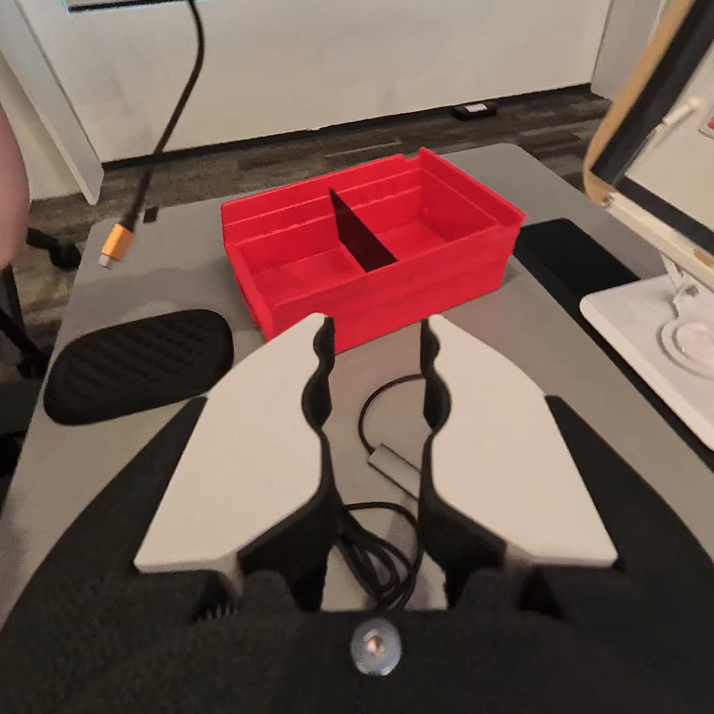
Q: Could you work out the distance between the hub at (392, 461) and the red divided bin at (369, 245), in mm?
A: approximately 255 millimeters
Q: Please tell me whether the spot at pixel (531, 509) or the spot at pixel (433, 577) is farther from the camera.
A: the spot at pixel (433, 577)
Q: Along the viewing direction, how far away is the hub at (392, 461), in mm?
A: approximately 376 millimeters
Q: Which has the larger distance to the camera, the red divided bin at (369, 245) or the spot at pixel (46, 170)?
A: the spot at pixel (46, 170)
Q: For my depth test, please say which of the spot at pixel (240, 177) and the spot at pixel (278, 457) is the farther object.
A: the spot at pixel (240, 177)
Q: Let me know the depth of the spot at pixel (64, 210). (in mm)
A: approximately 2391 millimeters
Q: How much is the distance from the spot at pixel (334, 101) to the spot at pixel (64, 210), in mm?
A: approximately 1668 millimeters
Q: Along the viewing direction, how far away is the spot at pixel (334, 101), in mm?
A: approximately 2693 millimeters
